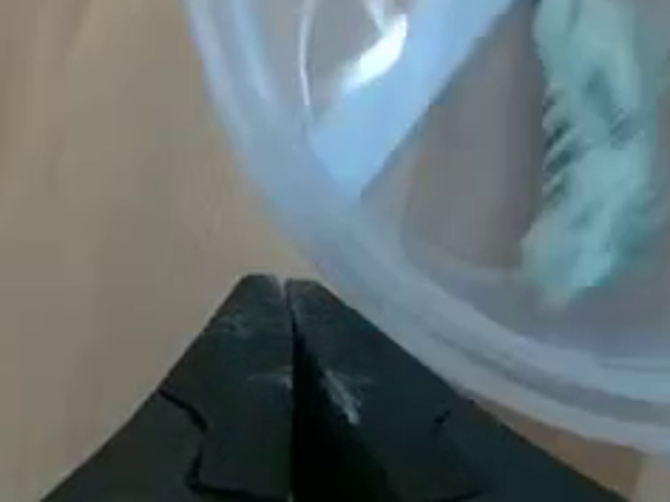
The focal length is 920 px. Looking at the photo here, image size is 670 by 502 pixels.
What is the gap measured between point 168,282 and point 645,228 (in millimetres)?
76

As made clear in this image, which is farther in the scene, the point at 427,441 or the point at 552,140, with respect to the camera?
the point at 552,140

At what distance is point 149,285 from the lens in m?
0.139

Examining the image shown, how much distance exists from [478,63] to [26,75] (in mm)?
72

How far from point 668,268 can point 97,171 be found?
0.091 meters

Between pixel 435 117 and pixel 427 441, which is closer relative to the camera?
pixel 427 441

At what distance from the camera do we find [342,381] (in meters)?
0.080

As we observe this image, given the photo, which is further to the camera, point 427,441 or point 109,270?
point 109,270

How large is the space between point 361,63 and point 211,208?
3.4 cm

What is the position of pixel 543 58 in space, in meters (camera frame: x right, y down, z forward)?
(0.033, -0.031, 0.152)

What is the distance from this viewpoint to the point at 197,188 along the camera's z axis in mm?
142

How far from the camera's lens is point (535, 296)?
150mm

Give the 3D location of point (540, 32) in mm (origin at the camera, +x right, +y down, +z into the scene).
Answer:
(33, -36, 152)

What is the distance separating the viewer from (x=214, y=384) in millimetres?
77

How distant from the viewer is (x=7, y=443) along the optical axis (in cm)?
13.3

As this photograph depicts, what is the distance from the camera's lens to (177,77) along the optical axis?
0.470ft

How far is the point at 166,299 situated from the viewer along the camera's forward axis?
0.140 meters

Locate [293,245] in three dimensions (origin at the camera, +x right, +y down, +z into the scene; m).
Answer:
(-0.007, -0.001, 0.143)

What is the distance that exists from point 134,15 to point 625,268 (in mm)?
88

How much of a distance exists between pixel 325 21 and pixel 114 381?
66 mm

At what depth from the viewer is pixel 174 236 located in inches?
5.54
